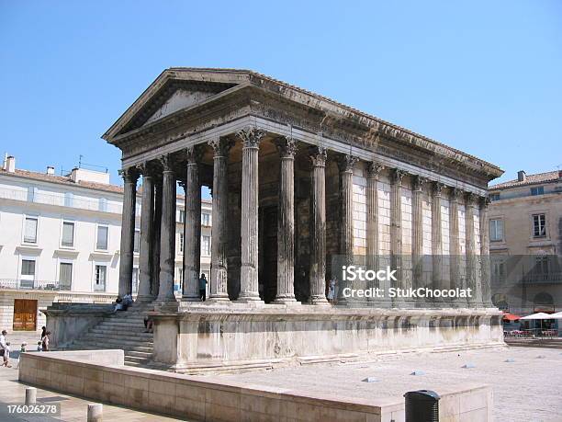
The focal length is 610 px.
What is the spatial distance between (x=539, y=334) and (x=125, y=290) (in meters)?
28.2

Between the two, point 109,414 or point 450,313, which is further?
point 450,313

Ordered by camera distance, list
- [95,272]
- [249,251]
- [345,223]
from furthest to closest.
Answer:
[95,272] → [345,223] → [249,251]

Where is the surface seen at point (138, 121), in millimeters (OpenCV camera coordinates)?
(-5569, -3474, 23734)

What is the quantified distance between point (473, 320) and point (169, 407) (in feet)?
68.5

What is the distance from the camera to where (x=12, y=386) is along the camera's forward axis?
43.7ft

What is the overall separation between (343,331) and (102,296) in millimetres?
26447

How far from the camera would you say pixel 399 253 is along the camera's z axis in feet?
79.6

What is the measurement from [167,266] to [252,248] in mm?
4979

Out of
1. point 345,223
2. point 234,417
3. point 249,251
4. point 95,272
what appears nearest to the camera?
point 234,417

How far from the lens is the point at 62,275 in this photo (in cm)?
4094

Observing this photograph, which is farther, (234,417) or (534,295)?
(534,295)

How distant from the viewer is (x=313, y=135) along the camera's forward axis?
68.9 ft

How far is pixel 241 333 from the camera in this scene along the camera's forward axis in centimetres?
1712

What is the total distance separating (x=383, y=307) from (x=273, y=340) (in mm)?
6378

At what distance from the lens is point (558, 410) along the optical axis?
11.2 metres

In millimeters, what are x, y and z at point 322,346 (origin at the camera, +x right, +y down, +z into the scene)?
(1337, 4318, 19469)

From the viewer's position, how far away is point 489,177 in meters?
31.1

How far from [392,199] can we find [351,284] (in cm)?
420

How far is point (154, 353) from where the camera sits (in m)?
16.0

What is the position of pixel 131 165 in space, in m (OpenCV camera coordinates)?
(-5.93, -1.79, 24.20)

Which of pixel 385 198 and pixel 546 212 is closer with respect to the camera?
pixel 385 198

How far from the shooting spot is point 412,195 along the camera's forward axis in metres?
25.9
